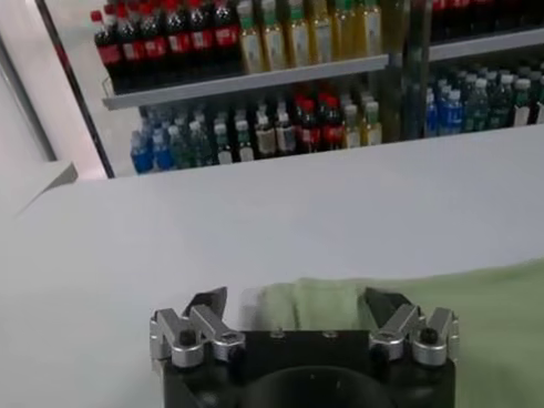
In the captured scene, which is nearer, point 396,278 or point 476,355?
point 476,355

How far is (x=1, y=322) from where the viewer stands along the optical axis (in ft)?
0.841

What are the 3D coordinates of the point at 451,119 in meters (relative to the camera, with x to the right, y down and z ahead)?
(0.595, -0.280, 1.208)

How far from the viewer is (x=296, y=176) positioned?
36.9 cm

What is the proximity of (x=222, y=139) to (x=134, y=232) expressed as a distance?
0.955 metres

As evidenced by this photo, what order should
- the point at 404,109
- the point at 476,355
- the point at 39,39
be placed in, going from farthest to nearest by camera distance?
1. the point at 39,39
2. the point at 404,109
3. the point at 476,355

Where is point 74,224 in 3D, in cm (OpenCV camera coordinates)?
(-19.1, 2.0, 35.3)

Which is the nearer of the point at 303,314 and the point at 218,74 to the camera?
the point at 303,314

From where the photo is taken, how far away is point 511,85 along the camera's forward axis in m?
1.179

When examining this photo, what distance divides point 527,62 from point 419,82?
599mm

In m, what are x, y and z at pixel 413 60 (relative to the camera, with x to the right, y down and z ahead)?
(0.400, -0.404, 1.032)

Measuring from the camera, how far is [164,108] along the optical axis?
145.0 cm

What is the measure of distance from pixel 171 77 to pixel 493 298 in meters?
1.136

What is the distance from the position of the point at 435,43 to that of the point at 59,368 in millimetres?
1259

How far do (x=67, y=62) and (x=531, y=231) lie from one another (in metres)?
1.178

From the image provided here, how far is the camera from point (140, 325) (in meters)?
0.237

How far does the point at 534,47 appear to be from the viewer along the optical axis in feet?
4.374

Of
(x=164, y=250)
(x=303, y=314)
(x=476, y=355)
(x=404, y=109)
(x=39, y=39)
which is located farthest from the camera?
(x=39, y=39)

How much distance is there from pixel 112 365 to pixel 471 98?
51.12 inches

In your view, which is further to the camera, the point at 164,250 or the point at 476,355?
the point at 164,250

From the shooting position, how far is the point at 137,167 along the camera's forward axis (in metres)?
1.285

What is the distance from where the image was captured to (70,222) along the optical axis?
0.358 m

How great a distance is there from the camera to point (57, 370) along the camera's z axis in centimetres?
21.6
